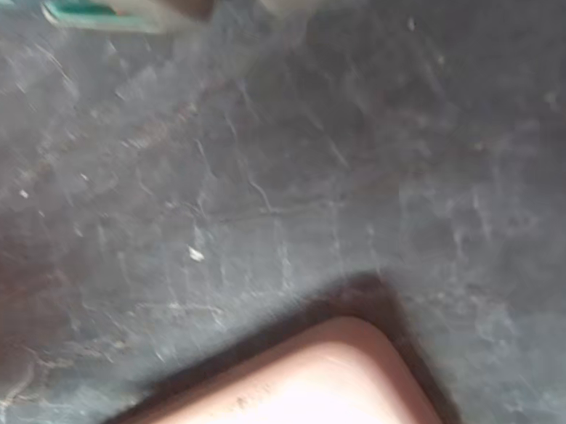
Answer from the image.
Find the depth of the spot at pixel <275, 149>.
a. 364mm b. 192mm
b. 192mm
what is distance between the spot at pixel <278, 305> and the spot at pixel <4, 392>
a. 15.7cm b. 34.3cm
a. 15.7cm
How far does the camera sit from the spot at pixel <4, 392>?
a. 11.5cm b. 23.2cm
b. 23.2cm
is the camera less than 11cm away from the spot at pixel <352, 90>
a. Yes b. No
b. No
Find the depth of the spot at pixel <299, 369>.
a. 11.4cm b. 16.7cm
b. 16.7cm
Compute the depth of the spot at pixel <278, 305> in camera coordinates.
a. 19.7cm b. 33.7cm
a. 19.7cm
